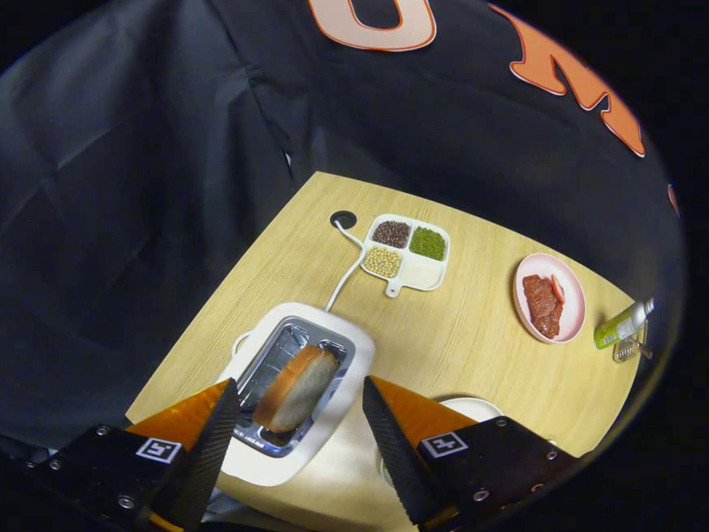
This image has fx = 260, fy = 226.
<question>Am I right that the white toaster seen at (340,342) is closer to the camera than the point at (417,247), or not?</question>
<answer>yes</answer>
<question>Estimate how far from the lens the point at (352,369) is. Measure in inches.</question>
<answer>It's 8.4 inches away.</answer>
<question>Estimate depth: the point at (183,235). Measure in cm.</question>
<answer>Its depth is about 71.0 centimeters.</answer>
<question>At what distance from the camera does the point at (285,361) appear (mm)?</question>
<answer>About 230 millimeters.</answer>
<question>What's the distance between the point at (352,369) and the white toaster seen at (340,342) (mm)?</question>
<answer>Best guess: 32 millimeters.</answer>
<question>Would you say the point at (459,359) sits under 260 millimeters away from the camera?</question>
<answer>no</answer>
